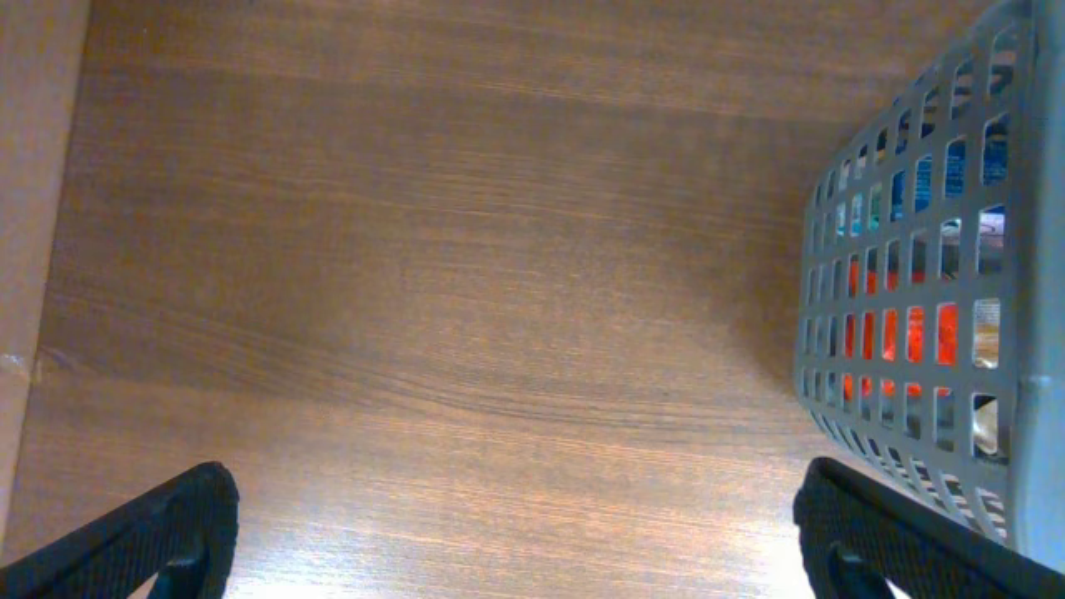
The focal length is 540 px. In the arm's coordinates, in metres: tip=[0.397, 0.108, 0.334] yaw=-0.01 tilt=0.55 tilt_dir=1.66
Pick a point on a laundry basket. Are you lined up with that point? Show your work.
Laundry basket: pixel (941, 197)
Spot straight below the gripper: (556, 381)
Offset right in the picture ≈ 0.161 m
Offset up in the picture ≈ 0.090 m
Picture right, in the arm's axes = (cos(yaw), sin(yaw)) = (cos(-0.01), sin(-0.01)) = (1.000, -0.010)
Picture up, in the arm's axes = (-sin(yaw), cos(yaw)) = (0.010, 1.000)
Move = offset right * picture right + offset up * picture up = 0.161 * (1.000, -0.010) + 0.090 * (0.010, 1.000) = (0.162, 0.088) m
New position = tip + move = (0.397, 0.108) + (0.162, 0.088) = (0.559, 0.196) m
Length of the move = sqrt(0.162^2 + 0.088^2) = 0.184 m
Lined up (within 0.02 m)? 0.184 >= 0.02, so no
